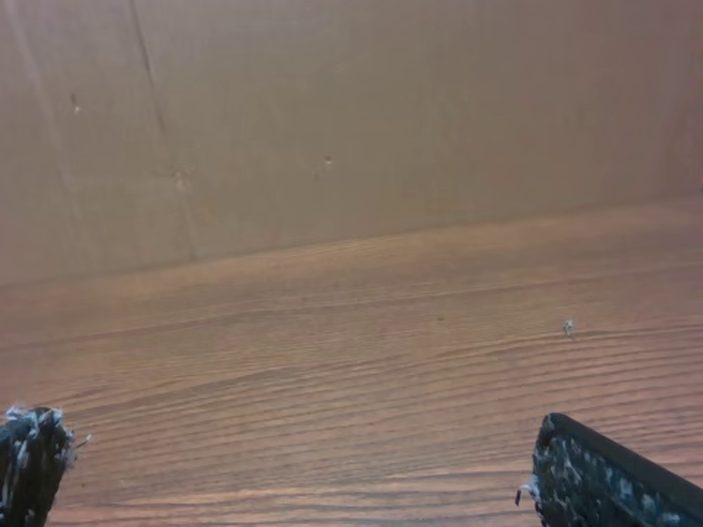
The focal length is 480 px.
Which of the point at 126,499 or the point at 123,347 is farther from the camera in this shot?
the point at 123,347

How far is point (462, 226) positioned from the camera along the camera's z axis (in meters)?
0.640

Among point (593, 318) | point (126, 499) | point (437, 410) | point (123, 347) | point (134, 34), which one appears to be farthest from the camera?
point (134, 34)

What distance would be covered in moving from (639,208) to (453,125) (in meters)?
0.260

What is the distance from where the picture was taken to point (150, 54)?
529mm

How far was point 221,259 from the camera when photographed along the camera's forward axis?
24.88 inches

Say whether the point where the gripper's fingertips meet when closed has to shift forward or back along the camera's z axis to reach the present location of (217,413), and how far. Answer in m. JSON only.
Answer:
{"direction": "forward", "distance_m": 0.273}

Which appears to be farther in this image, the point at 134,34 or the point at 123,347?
the point at 134,34

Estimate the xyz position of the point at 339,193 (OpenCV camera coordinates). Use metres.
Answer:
(-0.018, -0.090, 0.616)

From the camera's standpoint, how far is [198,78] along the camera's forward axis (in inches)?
21.42

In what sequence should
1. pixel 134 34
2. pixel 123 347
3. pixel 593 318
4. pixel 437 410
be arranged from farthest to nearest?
pixel 134 34 → pixel 123 347 → pixel 593 318 → pixel 437 410

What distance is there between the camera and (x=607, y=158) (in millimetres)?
626

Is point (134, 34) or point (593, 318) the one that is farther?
point (134, 34)

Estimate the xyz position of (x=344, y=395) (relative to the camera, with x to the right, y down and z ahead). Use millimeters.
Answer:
(-6, 103, 372)

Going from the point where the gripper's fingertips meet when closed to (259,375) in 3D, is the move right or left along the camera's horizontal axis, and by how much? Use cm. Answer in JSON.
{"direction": "left", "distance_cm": 7.0}

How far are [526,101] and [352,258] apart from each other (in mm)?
280

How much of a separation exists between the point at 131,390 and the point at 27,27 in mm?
434

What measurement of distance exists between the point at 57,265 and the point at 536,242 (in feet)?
2.056

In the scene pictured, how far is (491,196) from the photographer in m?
0.633

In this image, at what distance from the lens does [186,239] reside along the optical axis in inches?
24.57

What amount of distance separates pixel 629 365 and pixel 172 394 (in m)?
0.362

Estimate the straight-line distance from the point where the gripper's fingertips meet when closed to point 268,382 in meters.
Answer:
0.314

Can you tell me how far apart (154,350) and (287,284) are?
16.5 centimetres

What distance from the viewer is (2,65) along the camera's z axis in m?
0.518

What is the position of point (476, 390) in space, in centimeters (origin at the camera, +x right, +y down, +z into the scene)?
(9.3, 9.5, 36.7)

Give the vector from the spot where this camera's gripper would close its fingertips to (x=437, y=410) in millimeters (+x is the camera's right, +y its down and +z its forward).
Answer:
(70, 72, 257)

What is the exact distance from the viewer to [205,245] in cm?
63.0
